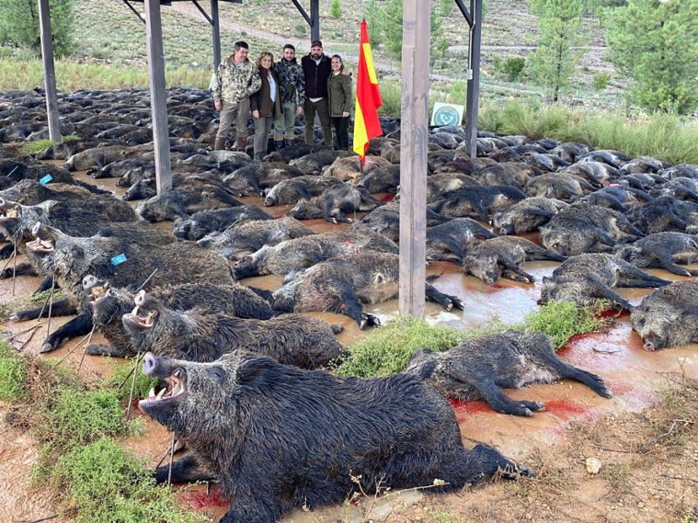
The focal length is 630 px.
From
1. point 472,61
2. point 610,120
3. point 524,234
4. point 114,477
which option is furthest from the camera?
point 610,120

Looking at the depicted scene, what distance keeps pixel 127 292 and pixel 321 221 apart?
14.9ft

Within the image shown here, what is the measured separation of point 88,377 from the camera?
13.7ft

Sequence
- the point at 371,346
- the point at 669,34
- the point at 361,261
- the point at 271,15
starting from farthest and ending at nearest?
the point at 271,15 → the point at 669,34 → the point at 361,261 → the point at 371,346

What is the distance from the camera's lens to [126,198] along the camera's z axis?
9.49 metres

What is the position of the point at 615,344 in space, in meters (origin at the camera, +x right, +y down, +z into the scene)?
(2.06, 0.64, 4.92)

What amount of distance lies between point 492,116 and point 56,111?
1101 centimetres

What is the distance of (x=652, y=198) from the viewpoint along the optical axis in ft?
29.9

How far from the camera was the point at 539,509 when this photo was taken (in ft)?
9.77

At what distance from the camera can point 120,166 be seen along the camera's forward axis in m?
11.2

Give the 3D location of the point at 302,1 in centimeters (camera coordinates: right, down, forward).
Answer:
(-421, -2330, 5641)

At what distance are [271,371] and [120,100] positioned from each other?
816 inches

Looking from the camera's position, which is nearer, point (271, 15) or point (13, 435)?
point (13, 435)

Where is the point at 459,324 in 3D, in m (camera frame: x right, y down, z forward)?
(0.91, 0.52, 5.23)

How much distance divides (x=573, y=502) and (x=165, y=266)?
3576 mm

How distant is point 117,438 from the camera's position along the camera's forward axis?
3486 mm

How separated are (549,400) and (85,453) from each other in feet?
9.04

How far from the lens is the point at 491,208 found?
28.9ft

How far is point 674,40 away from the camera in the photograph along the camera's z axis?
24.2 meters

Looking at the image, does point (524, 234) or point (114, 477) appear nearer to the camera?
point (114, 477)

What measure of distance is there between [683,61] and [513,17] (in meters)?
46.1

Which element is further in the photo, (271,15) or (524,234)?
(271,15)

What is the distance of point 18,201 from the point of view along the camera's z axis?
707 centimetres
